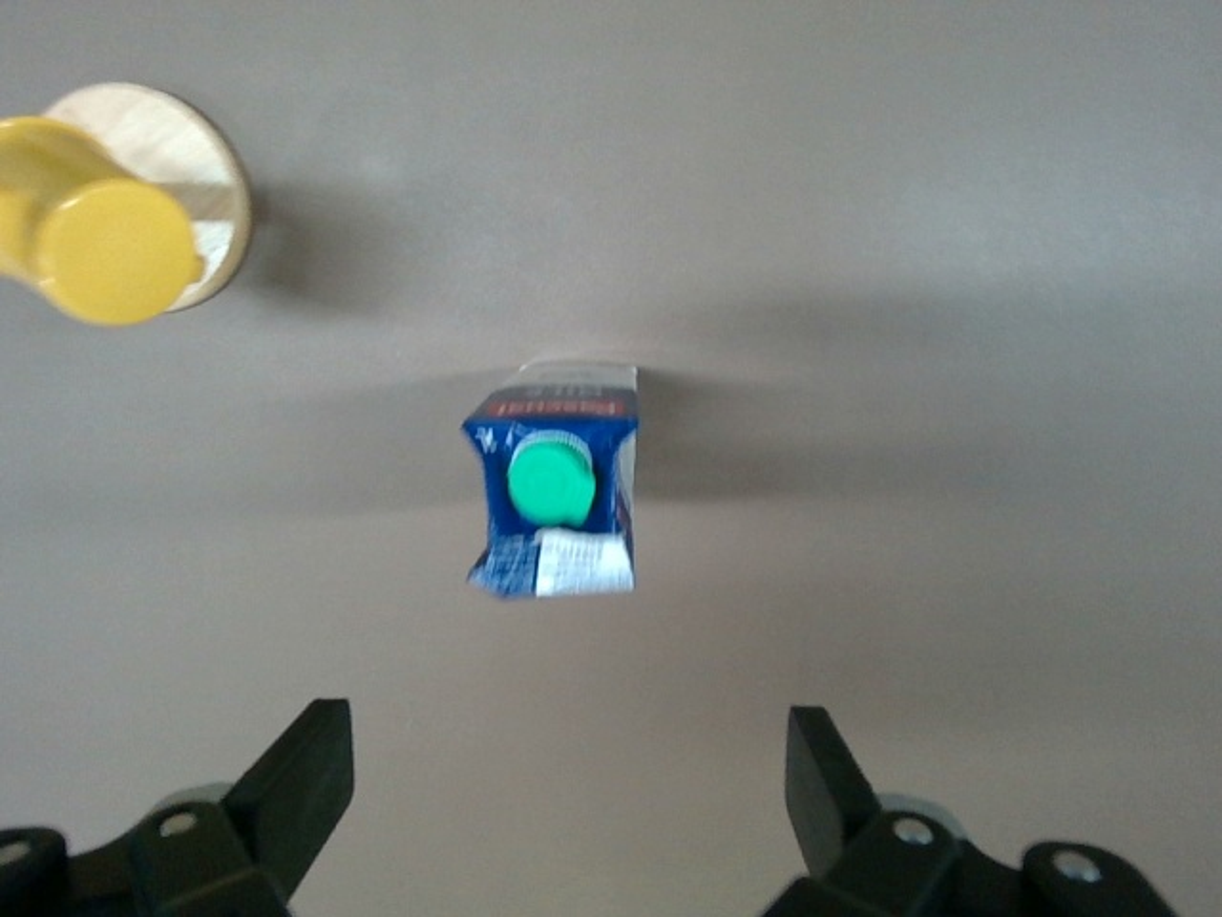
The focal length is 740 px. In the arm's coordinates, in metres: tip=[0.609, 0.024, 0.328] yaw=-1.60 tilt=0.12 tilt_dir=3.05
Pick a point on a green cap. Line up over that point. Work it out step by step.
Green cap: at (548, 469)
Where the gripper would land: (593, 556)
Offset right in the image ≈ -0.016 m
Offset up in the image ≈ 0.037 m
Image right, in the arm's axes = (cos(yaw), sin(yaw)) = (cos(-1.60), sin(-1.60)) = (-0.029, -1.000)
Image up, in the arm's axes = (-sin(yaw), cos(yaw)) = (1.000, -0.029)
Move = offset right · image right + offset up · image up = -0.016 · (-0.029, -1.000) + 0.037 · (1.000, -0.029) = (0.037, 0.015) m
New position = tip + move = (0.609, 0.024) + (0.037, 0.015) = (0.646, 0.039) m
Distance to move = √(0.037² + 0.015²) = 0.040 m
Lined up before moving (within 0.02 m)? 0.040 ≥ 0.02, so no
